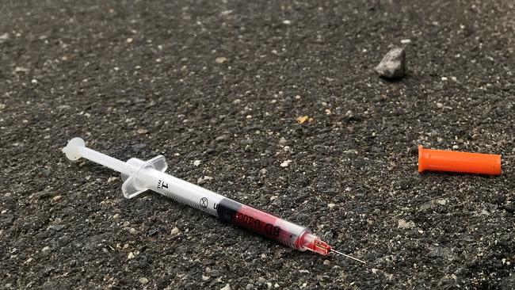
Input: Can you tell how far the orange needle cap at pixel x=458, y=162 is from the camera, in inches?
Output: Around 13.1 in.
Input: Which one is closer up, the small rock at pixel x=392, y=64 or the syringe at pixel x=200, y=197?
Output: The syringe.
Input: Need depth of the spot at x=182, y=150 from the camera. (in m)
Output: Around 0.358 m.
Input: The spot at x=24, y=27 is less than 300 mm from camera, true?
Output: Nope.
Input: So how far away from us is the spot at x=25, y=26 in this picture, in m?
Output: Around 0.478 m.
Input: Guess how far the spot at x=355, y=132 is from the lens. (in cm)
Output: Around 36.0 cm.
